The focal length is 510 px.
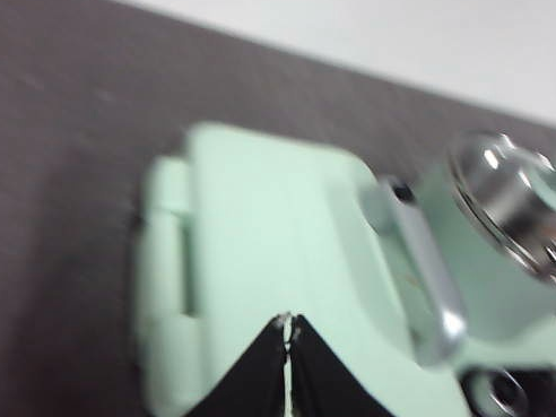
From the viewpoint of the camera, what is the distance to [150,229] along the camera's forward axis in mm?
330

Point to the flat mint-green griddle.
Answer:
[258,244]

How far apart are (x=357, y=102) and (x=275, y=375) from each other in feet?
2.09

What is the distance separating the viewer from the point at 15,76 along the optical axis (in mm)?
465

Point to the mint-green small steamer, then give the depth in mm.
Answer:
(483, 266), 360 mm

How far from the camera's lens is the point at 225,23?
0.67 m

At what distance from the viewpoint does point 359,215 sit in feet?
1.29

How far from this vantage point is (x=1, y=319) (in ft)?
1.06

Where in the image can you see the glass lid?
[533,210]

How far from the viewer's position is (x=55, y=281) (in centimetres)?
35.5

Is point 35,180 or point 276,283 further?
point 35,180

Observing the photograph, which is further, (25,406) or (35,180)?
(35,180)

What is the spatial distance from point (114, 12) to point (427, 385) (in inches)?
20.53

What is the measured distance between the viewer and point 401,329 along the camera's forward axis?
1.083 feet

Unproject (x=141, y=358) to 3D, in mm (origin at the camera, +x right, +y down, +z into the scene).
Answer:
(-83, 92, 316)

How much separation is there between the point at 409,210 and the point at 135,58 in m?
0.35

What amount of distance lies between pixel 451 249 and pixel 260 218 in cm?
14.2

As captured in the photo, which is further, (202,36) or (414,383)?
(202,36)

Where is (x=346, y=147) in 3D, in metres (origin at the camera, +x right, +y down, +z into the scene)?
(0.082, -0.073, 0.612)

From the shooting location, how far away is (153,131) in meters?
0.49
